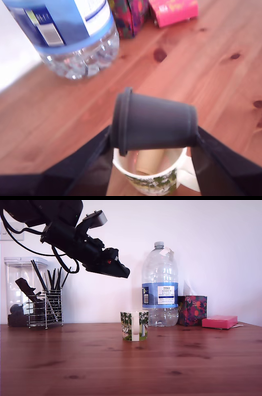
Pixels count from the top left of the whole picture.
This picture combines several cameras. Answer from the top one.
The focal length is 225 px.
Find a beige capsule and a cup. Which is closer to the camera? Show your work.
Beige capsule: pixel (150, 160), depth ≈ 26.3 cm
Cup: pixel (152, 176), depth ≈ 20.5 cm
Comparison: 20.5 < 26.3
Closer to the camera: cup
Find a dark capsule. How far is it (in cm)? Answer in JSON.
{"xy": [154, 123], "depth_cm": 11.6}
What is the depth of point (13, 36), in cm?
42.2
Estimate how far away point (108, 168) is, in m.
0.110
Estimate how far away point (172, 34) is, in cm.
47.5
